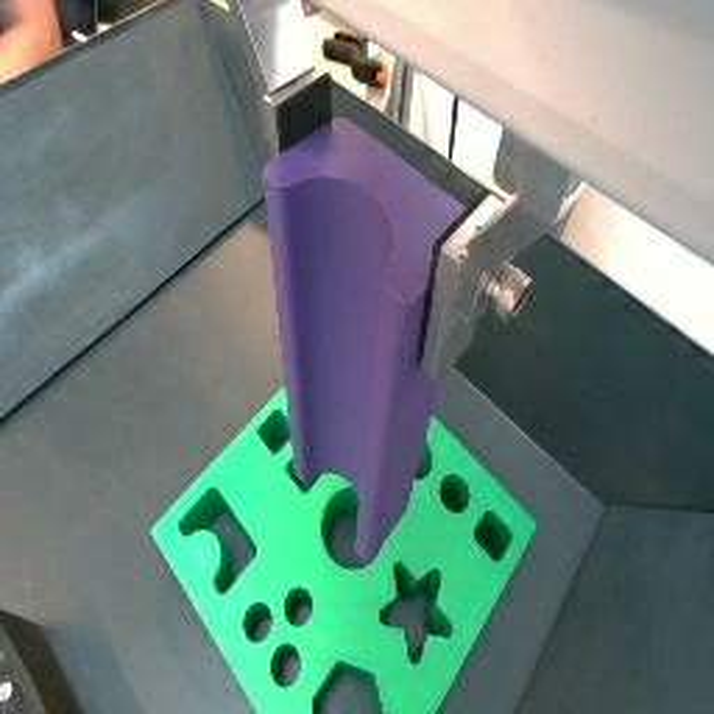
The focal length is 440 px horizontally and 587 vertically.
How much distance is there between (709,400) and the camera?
12.76 inches

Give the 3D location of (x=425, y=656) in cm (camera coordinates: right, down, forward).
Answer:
(5.6, 16.7, 32.0)

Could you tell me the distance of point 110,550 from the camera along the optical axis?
1.294 feet

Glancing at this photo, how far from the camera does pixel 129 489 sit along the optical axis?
1.376 feet

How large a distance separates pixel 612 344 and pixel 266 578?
31.7cm

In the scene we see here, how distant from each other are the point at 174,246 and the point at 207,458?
0.705ft

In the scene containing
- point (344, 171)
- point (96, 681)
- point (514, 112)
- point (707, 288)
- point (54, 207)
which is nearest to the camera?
point (514, 112)

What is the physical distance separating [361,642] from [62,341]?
39.2 centimetres

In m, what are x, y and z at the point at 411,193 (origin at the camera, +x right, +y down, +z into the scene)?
(0.019, -0.036, 0.129)

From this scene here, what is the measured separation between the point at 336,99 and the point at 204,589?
384 millimetres

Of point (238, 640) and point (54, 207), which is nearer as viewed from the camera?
point (238, 640)

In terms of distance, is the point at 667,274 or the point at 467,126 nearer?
the point at 467,126

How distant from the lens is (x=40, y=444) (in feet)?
1.433

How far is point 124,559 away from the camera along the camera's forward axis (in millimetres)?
392

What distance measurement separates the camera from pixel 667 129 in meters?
0.058

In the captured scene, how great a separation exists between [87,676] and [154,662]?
0.053 meters

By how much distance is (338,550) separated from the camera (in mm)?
394

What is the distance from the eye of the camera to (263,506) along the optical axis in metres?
0.365

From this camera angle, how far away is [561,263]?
36.5cm

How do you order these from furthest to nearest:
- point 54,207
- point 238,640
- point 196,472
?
1. point 54,207
2. point 196,472
3. point 238,640

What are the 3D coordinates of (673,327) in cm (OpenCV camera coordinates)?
(24.7, -1.7, 32.8)

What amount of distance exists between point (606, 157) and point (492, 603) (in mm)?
327

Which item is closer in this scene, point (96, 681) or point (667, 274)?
point (96, 681)
